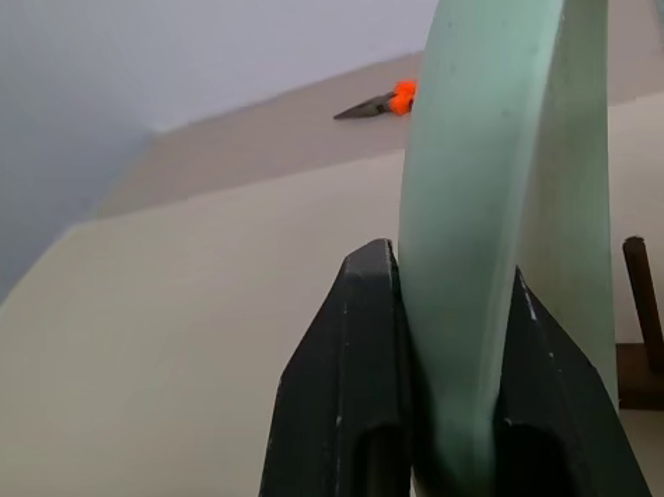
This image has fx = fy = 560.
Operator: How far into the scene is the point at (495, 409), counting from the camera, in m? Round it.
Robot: 0.06 meters
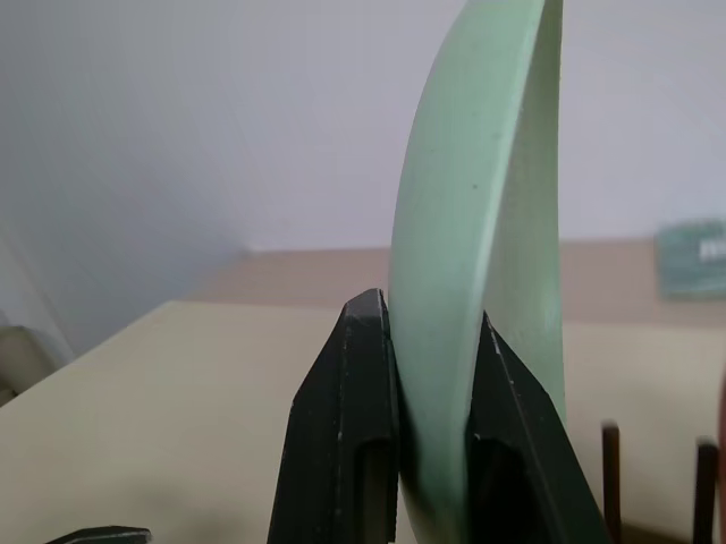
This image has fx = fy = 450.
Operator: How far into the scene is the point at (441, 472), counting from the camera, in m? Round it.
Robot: 0.06 meters
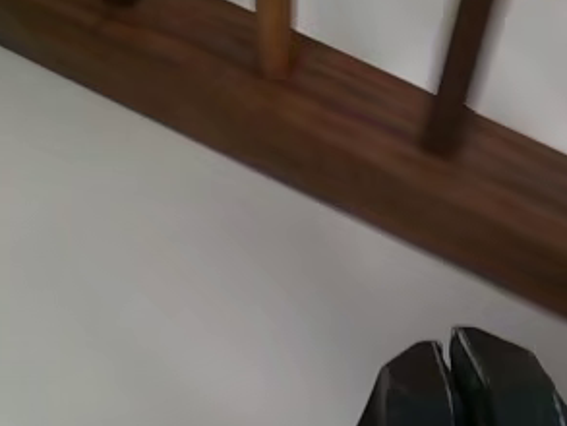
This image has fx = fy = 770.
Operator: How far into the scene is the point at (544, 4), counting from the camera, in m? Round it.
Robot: 0.21 meters
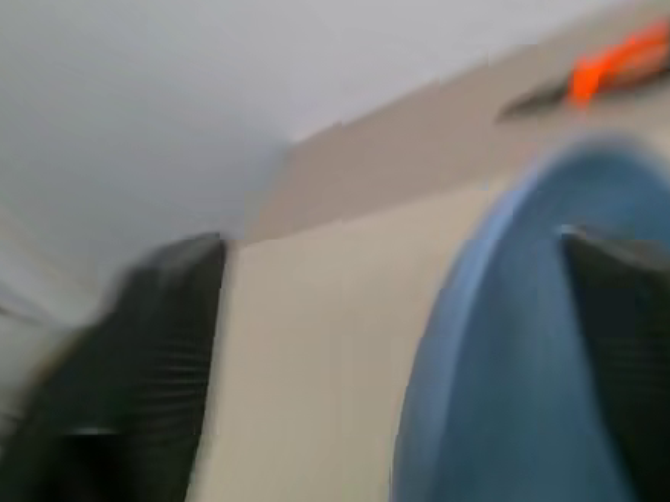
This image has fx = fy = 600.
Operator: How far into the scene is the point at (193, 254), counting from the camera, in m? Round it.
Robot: 0.09 meters
